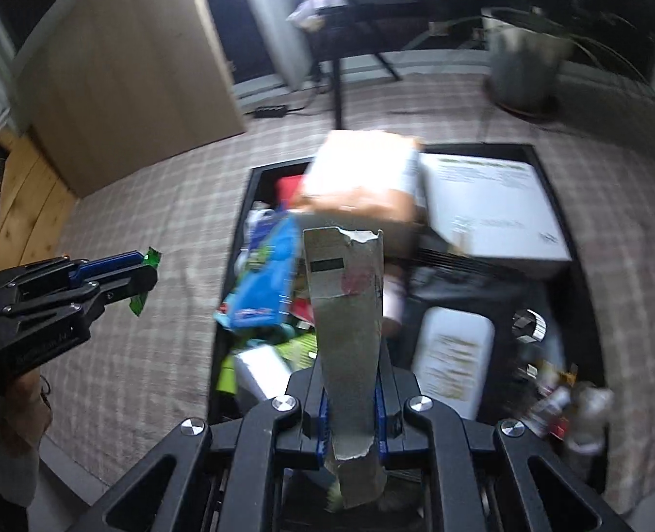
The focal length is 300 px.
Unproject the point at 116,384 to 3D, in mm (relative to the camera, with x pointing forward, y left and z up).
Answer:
(308, 289, -157)

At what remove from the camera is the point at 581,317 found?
0.173m

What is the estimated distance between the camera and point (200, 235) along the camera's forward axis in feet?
1.229

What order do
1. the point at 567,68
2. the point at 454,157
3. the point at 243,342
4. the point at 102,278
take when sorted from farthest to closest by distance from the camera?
the point at 567,68 → the point at 454,157 → the point at 243,342 → the point at 102,278

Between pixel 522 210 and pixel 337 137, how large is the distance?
0.178 m

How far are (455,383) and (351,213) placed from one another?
12.5 centimetres

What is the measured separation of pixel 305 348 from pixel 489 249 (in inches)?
5.98

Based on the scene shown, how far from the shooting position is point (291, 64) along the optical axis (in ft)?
1.480

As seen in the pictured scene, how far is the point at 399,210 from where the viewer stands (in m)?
0.188

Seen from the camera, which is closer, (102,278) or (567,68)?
(102,278)

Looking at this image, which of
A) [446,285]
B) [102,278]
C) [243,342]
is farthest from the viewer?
[243,342]

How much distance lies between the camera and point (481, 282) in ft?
0.580

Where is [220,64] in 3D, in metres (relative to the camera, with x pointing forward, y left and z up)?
(0.365, 0.173, 0.310)

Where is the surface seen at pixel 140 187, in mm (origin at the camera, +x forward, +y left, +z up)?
(489, 368, 151)

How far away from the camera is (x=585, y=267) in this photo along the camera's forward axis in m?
0.226

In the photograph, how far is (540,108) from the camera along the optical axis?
320 millimetres

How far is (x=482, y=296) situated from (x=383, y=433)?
0.435ft

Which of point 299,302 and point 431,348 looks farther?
point 299,302

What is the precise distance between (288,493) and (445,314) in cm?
17.4

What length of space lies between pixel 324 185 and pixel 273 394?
0.145 meters

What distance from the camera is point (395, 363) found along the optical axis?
17.0 cm

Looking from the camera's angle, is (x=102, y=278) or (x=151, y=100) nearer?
(x=102, y=278)

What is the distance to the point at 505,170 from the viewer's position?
24.7cm
